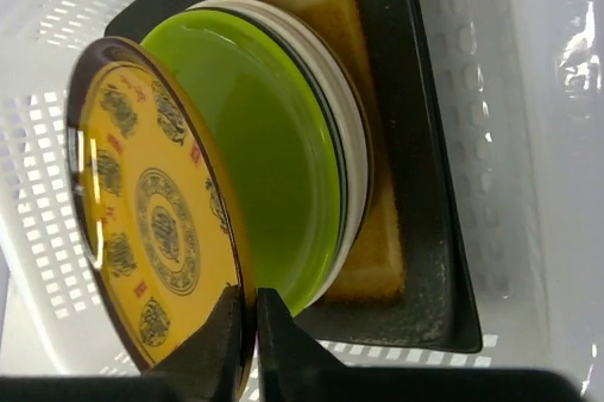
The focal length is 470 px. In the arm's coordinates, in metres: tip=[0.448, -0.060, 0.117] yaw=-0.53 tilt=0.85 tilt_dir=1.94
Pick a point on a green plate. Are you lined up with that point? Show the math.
Green plate: at (277, 161)
Spot straight below the gripper: (342, 249)
Gap right in the image ≈ -0.025 m
Gap up in the image ≈ 0.034 m
Image right, in the arm's axes = (cos(yaw), sin(yaw)) = (cos(-0.53), sin(-0.53)) = (0.863, -0.506)
Image up, in the arm's axes = (-sin(yaw), cos(yaw)) = (0.506, 0.863)
Move = gap right × image right + gap up × image up = -0.025 × (0.863, -0.506) + 0.034 × (0.506, 0.863) = (-0.004, 0.042) m
Target = tip + move = (0.448, -0.060) + (-0.004, 0.042) = (0.444, -0.018) m
Distance to move = √((-0.004)² + 0.042²) = 0.042 m
Lined up (within 0.02 m)? 0.042 ≥ 0.02, so no
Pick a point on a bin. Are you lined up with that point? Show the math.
Bin: at (45, 24)
Spot straight below the gripper: (342, 249)
Gap right in the image ≈ -0.214 m
Gap up in the image ≈ 0.094 m
Image right, in the arm's axes = (cos(yaw), sin(yaw)) = (cos(-0.53), sin(-0.53)) = (0.863, -0.506)
Image up, in the arm's axes = (-sin(yaw), cos(yaw)) = (0.506, 0.863)
Move = gap right × image right + gap up × image up = -0.214 × (0.863, -0.506) + 0.094 × (0.506, 0.863) = (-0.137, 0.189) m
Target = tip + move = (0.448, -0.060) + (-0.137, 0.189) = (0.311, 0.129) m
Distance to move = √((-0.137)² + 0.189²) = 0.233 m
Lined up (within 0.02 m)? 0.233 ≥ 0.02, so no
